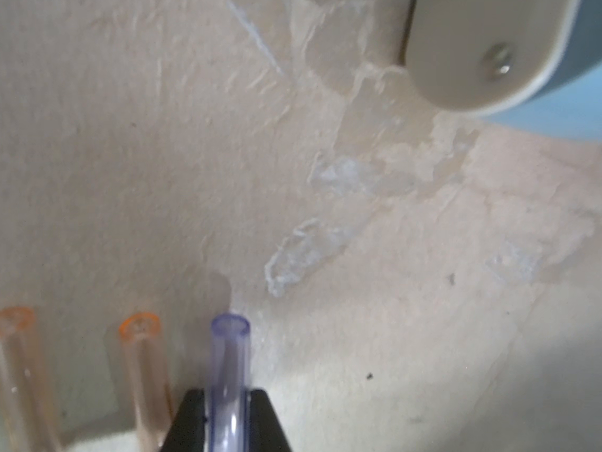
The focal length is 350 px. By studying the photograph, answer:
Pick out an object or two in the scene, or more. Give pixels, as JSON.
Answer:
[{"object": "clear purple protective cover", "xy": [229, 373]}]

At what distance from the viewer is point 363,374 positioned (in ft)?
0.387

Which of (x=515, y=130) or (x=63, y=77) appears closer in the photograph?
(x=63, y=77)

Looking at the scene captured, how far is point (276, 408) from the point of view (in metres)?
0.107

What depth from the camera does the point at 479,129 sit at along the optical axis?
11.1cm

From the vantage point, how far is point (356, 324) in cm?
11.1

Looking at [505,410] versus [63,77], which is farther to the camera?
[505,410]

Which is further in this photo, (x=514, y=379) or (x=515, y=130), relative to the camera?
(x=514, y=379)

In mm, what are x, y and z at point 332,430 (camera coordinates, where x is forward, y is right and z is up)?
(119, 9, -60)

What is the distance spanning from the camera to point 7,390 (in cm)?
7.2

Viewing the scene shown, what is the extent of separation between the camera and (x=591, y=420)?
0.182 metres

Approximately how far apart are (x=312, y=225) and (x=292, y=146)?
2.0cm

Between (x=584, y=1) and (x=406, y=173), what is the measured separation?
0.049m

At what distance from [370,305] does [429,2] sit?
0.074 m

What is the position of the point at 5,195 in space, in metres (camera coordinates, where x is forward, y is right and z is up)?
(0.062, -0.060, 0.006)

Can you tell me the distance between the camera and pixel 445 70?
7.7 cm

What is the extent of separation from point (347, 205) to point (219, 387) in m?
0.057

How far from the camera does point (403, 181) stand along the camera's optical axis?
0.105 metres
